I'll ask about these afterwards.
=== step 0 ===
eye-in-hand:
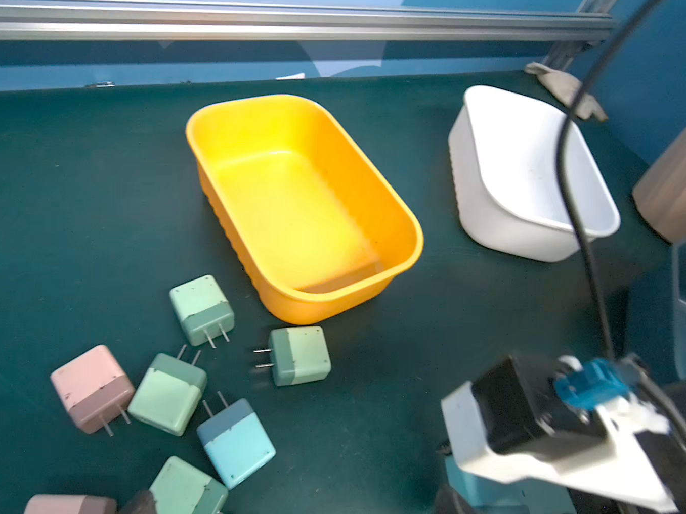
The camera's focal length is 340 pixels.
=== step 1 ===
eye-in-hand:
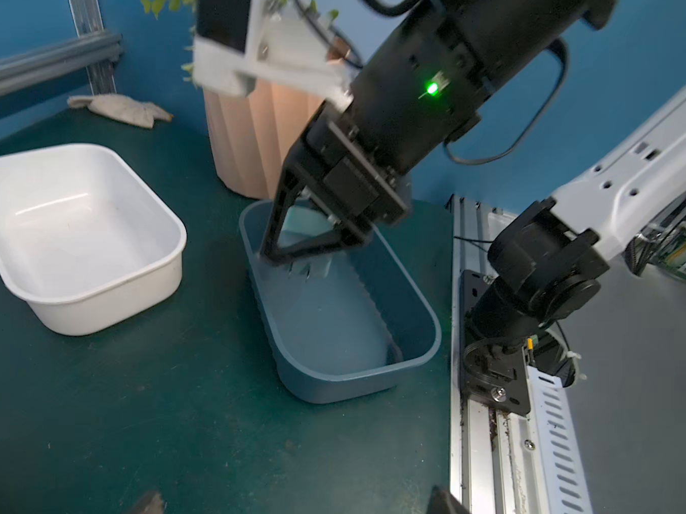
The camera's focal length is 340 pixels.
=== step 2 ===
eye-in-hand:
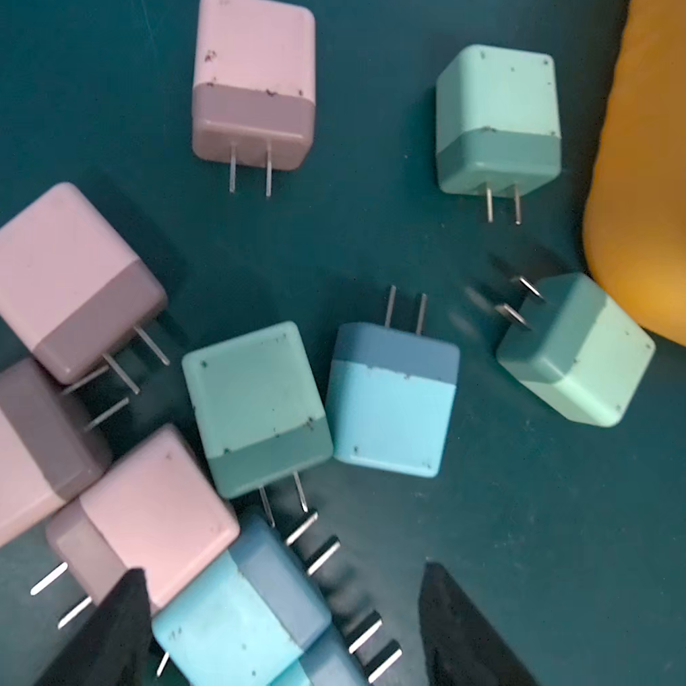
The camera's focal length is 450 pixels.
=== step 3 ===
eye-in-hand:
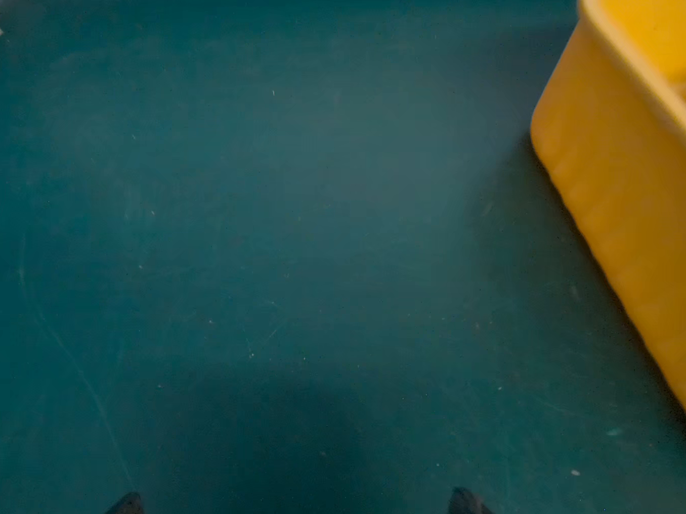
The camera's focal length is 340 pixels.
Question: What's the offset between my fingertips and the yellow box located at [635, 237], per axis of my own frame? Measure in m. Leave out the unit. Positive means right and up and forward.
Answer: +0.144, +0.043, +0.076

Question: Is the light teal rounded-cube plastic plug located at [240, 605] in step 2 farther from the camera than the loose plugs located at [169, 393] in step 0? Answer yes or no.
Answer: no

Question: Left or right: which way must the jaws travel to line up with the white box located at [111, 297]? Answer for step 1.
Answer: left

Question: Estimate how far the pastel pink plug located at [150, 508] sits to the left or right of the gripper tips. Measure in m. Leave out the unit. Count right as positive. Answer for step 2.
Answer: -0.041

